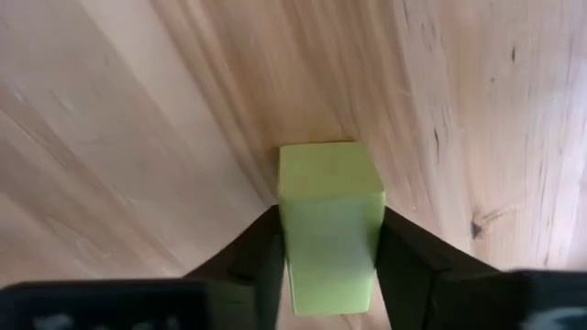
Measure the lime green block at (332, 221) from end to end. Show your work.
Actual size ≈ 6.1 cm
Edge pixels: (329, 143), (337, 313)
Size in pixels = √((337 - 329)² + (313 - 143)²) = 170 px
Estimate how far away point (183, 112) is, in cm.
10.1
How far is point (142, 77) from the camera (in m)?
0.093
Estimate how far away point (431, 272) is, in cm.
6.0
